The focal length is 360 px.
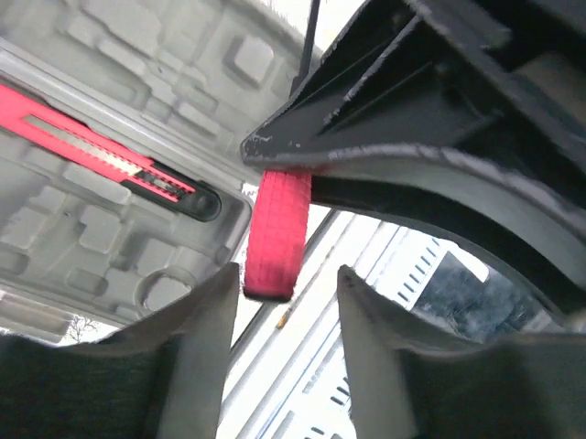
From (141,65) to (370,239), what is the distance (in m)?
0.24

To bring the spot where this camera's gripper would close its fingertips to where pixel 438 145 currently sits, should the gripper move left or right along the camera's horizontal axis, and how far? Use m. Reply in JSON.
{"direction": "right", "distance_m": 0.037}

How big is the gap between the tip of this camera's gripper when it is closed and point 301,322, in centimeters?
18.5

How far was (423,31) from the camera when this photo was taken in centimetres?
9.9

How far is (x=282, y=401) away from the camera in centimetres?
32.0

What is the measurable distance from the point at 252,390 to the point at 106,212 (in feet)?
0.63

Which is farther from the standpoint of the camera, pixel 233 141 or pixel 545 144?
pixel 233 141

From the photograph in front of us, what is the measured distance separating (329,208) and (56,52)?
0.23m

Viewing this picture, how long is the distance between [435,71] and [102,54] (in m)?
0.22

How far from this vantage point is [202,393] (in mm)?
87

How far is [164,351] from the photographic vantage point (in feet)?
0.20

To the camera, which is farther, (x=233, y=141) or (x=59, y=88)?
(x=233, y=141)

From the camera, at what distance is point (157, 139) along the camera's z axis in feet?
0.78

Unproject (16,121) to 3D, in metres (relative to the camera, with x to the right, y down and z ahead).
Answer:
(-0.168, -0.062, 0.212)

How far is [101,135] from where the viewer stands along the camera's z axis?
229 mm

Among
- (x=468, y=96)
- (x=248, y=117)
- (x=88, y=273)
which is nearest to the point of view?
(x=468, y=96)

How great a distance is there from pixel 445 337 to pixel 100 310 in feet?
0.78

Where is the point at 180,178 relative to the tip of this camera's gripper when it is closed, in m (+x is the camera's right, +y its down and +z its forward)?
(-0.076, -0.050, 0.101)

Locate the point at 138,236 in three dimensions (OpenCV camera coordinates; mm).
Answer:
(-111, 9, 253)

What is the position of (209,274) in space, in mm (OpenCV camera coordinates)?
(-66, 39, 273)

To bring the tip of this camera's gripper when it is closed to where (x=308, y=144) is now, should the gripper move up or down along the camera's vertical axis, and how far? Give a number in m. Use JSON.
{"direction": "up", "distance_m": 0.045}

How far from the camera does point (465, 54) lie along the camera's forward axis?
8.2 centimetres

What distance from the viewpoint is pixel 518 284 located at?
0.358 feet

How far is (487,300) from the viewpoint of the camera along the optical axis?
407mm

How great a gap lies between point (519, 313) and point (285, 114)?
423 mm

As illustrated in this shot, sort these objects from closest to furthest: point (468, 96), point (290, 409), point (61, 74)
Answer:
point (468, 96), point (61, 74), point (290, 409)
